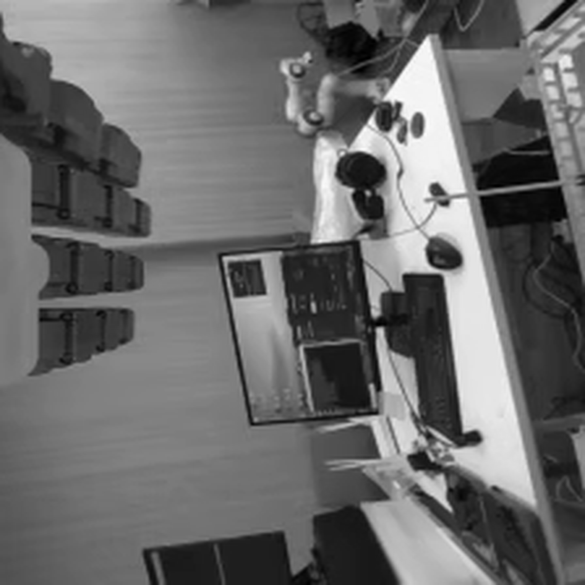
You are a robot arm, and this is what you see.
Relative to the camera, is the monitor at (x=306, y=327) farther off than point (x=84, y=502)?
No.
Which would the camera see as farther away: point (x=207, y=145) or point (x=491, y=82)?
Point (x=207, y=145).
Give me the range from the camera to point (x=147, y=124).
2.65 metres.
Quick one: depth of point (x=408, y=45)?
2.38 metres.
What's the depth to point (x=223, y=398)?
2.63 metres.
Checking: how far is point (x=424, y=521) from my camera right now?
1.16 metres.
